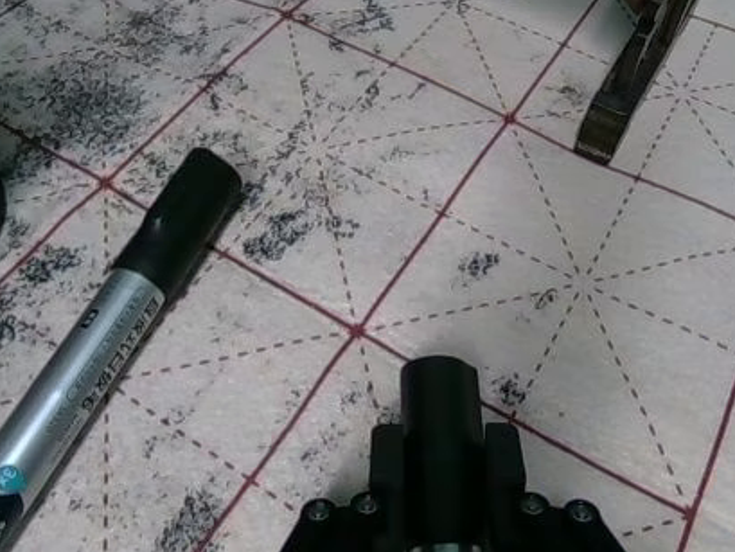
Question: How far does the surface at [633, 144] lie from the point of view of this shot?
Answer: Approximately 24.4 centimeters.

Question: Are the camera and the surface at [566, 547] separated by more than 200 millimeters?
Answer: No.

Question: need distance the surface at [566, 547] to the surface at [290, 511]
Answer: Approximately 7.8 centimeters.

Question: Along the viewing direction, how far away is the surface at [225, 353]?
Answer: Approximately 20.5 centimeters.

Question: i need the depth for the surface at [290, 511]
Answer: Approximately 18.2 centimeters.

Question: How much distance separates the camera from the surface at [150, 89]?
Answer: Approximately 26.0 centimeters.

